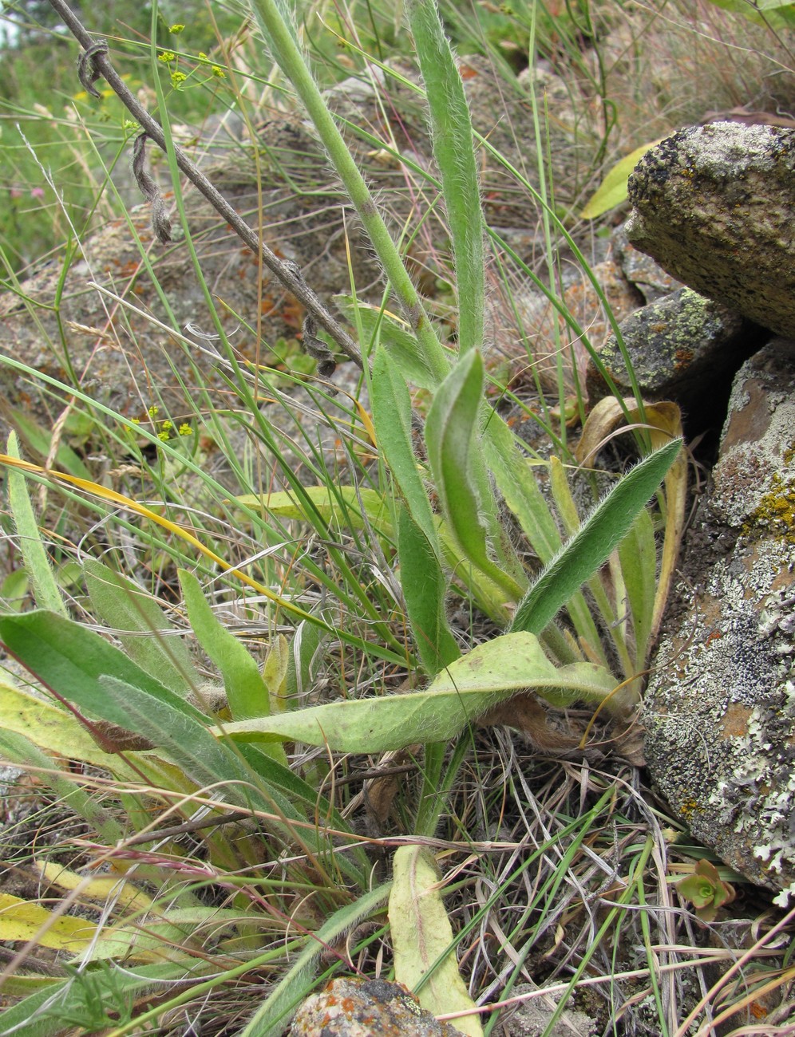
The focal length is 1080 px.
Prompt: The dark twisted twig at (151,191) — how wide is it in reality?
Response: 6 millimetres

Prompt: will need to grip the yellowing leaf at (327,505), how wide is it
[A] 14 millimetres
[B] 30 millimetres
Response: A

Prompt: How wide does the hand have to open to take the lanceolate leaf at (436,700)?
Response: 18 millimetres

